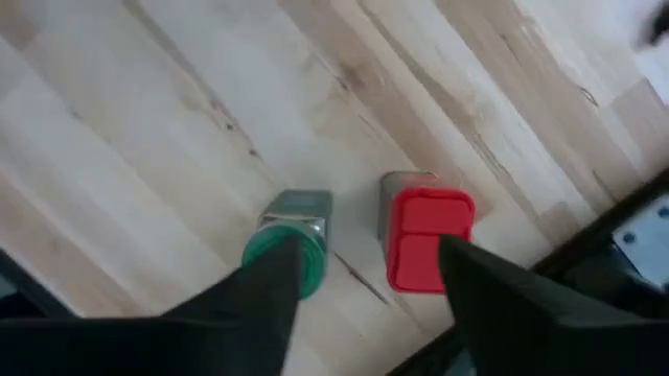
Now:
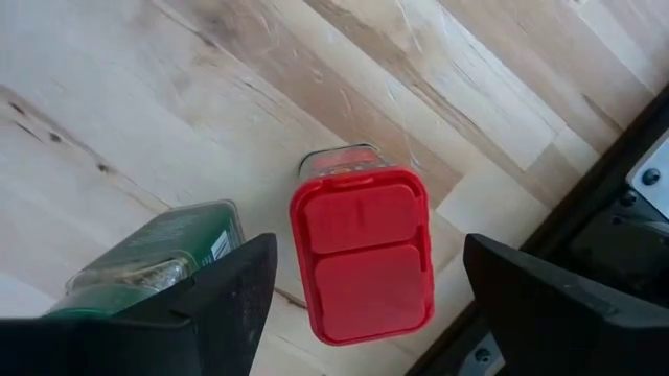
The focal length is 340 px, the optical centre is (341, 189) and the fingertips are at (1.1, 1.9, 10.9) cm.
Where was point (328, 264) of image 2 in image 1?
[410, 239]
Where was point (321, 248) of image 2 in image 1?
[408, 228]
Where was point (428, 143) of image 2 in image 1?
[473, 181]
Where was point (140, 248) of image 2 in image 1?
[292, 207]
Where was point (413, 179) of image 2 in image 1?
[470, 200]
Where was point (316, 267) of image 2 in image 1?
[402, 239]
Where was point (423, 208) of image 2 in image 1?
[471, 219]
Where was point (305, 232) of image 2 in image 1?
[401, 217]
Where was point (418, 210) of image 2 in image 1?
[468, 219]
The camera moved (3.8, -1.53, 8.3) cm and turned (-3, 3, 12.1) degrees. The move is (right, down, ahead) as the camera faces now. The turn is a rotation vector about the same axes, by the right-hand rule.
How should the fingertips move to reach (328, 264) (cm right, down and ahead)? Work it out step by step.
Match in image 1: (410, 239)
Lens distortion: small
With the camera's turn undone = (410, 239) rotated by (3, -3, -12.1) degrees = (398, 207)
Parallax in x = 398 - 328 = 70 px
Pixels from centre = 398 - 341 = 57 px
Depth = (focal length * move right - pixels from centre * move ahead) / parallax = (340 * 3.8 - 57 * 8.3) / 70 = (1292 - 473.1) / 70 = 818.9 / 70 = 11.7 cm
Right of the camera = (x - centre x) * depth / focal length = (328 - 341) * 11.7 / 340 = -0.4 cm
Down from the camera = (y - centre y) * depth / focal length = (264 - 189) * 11.7 / 340 = 2.6 cm
Offset = (right, down, depth) - fingertips = (-0.4, 2.6, 11.7) - (1.1, 1.9, 10.9) = (-1.5, 0.7, 0.8) cm
Between the fingers? yes
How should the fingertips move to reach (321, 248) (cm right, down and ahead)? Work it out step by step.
Match in image 1: (408, 228)
Lens distortion: small
With the camera's turn undone = (408, 228) rotated by (3, -3, -12.1) degrees = (394, 197)
Parallax in x = 394 - 321 = 73 px
Pixels from centre = 394 - 341 = 53 px
Depth = (focal length * move right - pixels from centre * move ahead) / parallax = (340 * 3.8 - 53 * 8.3) / 73 = (1292 - 439.9) / 73 = 852.1 / 73 = 11.7 cm
Right of the camera = (x - centre x) * depth / focal length = (321 - 341) * 11.7 / 340 = -0.7 cm
Down from the camera = (y - centre y) * depth / focal length = (248 - 189) * 11.7 / 340 = 2.0 cm
Offset = (right, down, depth) - fingertips = (-0.7, 2.0, 11.7) - (1.1, 1.9, 10.9) = (-1.8, 0.1, 0.8) cm
Between the fingers? maybe
